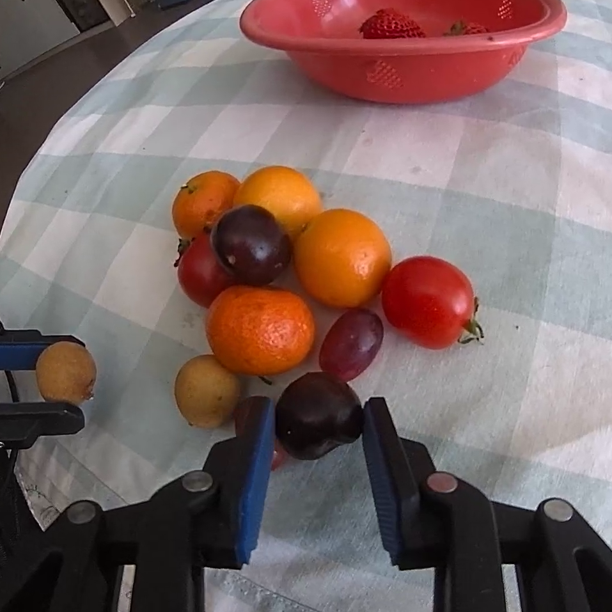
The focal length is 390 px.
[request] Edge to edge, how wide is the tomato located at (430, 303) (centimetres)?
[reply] 3 cm
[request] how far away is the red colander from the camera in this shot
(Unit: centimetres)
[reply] 23 cm
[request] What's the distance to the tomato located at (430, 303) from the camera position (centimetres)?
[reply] 12 cm
